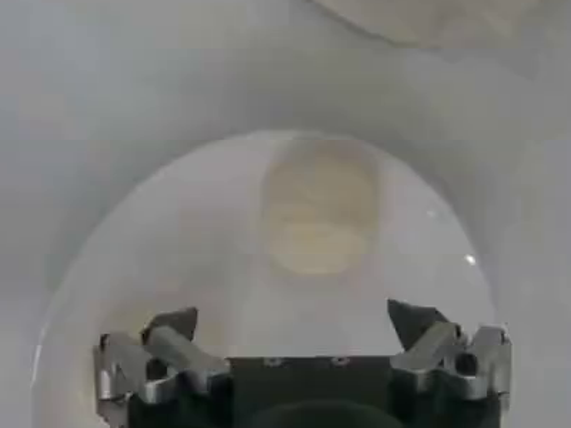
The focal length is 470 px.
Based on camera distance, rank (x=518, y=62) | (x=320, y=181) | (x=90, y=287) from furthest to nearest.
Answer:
(x=518, y=62)
(x=320, y=181)
(x=90, y=287)

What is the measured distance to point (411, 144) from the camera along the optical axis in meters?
0.36

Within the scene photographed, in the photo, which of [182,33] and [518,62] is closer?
[182,33]

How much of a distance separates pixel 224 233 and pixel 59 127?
0.12 metres

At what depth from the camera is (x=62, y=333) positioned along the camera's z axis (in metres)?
0.27

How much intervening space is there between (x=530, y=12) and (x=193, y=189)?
0.33m

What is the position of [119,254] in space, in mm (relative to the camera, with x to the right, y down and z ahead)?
(-101, 24, 278)

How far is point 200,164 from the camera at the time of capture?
29.5 cm

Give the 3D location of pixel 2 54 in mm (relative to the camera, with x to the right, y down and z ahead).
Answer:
(-162, -91, 257)

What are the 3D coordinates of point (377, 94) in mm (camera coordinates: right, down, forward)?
(68, -89, 346)

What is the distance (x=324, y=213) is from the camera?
0.33 metres

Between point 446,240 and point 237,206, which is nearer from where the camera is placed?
point 237,206

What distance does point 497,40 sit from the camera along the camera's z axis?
39.0 centimetres

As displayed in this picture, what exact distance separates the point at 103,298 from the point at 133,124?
0.11 m

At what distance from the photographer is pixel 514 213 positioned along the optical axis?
396 mm

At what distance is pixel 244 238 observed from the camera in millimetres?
307

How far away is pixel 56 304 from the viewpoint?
0.873ft

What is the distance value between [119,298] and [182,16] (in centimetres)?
18.2

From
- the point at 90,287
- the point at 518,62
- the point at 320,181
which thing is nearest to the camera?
the point at 90,287

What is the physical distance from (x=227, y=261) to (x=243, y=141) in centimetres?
7.9

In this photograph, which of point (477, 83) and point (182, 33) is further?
point (477, 83)

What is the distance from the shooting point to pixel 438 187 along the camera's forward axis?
366 mm

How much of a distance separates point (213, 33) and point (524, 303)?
1.090ft
